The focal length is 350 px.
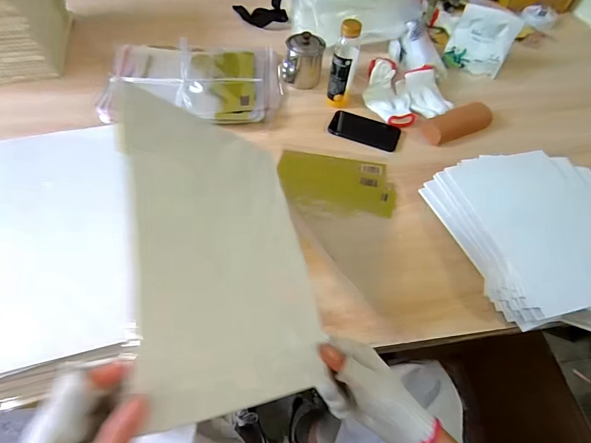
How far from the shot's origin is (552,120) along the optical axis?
0.934 m

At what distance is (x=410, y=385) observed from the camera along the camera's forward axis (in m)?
0.586

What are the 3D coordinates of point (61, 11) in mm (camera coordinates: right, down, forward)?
(-593, -531, 878)

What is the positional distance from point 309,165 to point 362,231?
177mm

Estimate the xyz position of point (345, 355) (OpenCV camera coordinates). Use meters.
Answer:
(0.053, 0.142, 0.369)

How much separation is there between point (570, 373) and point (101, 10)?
6.430 ft

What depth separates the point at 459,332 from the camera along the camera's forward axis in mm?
525

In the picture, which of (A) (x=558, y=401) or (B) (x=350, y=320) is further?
(A) (x=558, y=401)

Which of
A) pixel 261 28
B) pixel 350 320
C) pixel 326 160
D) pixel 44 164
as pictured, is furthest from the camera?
pixel 261 28

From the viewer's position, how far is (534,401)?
0.851 meters

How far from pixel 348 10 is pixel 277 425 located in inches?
42.57

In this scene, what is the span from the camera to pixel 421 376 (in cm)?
60.9

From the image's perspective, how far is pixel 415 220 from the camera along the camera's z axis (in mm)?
645

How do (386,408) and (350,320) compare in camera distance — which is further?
(350,320)

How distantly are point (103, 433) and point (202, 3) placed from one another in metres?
1.139

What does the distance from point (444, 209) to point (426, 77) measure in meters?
0.367

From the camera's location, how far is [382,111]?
789 millimetres

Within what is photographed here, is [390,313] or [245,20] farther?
[245,20]

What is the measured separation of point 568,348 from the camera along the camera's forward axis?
1.320 meters

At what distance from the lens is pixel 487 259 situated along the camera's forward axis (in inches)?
22.39

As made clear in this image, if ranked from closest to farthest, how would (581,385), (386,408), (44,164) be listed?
(386,408) < (44,164) < (581,385)

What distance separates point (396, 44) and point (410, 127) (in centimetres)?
27.6

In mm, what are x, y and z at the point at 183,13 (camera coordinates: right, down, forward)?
(-330, -613, 1035)
